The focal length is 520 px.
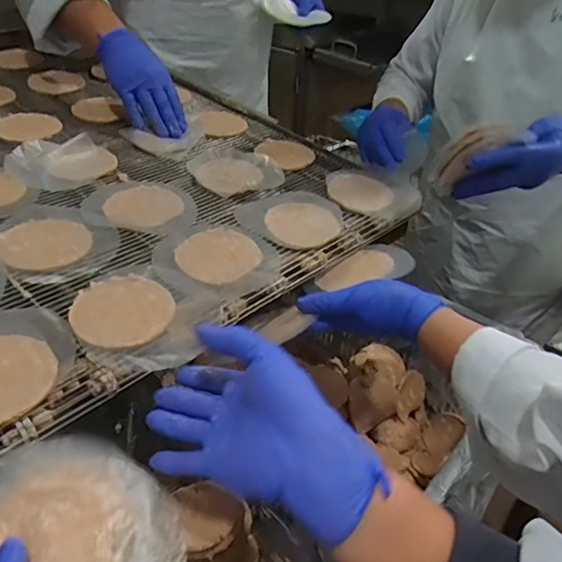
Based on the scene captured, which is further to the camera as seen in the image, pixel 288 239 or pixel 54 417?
pixel 288 239

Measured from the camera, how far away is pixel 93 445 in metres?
0.363

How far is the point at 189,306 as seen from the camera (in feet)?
1.522

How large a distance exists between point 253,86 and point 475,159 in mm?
671

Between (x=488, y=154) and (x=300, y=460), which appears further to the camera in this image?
(x=488, y=154)

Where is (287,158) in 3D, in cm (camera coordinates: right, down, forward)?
(0.9, -16.7, 71.4)

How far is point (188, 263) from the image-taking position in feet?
1.670

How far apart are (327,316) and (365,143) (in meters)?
0.356

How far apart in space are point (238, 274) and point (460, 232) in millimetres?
546

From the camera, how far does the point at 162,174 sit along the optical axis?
0.643 metres

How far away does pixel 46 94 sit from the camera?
81.7cm

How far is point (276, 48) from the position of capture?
2.040m

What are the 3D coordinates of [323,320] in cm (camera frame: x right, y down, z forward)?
(4.2, 3.8, 50.6)

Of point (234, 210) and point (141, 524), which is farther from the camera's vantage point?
point (234, 210)

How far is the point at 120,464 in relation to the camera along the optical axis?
1.165ft

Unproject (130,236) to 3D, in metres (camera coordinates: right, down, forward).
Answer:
(-0.156, -0.046, 0.542)

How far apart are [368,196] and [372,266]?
0.115 m

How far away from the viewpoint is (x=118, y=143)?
2.294 feet

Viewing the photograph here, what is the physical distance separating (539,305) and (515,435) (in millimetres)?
603

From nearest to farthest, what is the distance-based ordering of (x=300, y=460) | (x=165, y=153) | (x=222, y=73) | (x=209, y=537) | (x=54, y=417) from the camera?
(x=300, y=460), (x=54, y=417), (x=209, y=537), (x=165, y=153), (x=222, y=73)

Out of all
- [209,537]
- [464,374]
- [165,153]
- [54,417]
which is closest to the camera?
[54,417]

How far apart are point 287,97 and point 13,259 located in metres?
1.848

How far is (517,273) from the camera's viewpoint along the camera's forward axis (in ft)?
2.917
